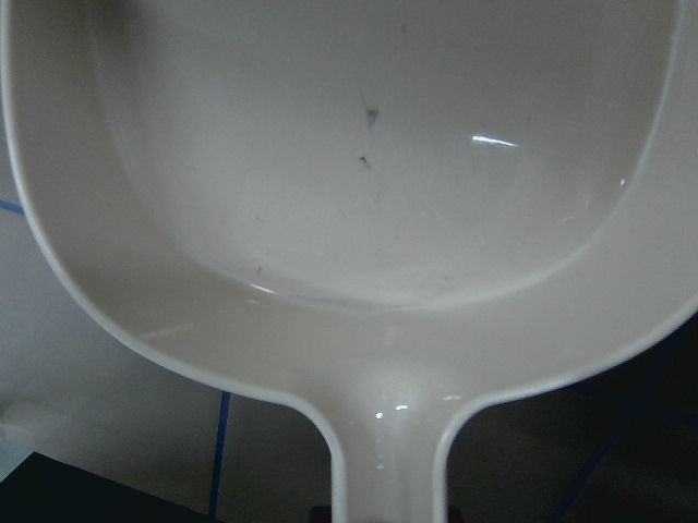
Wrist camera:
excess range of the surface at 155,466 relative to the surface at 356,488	55.1 centimeters.
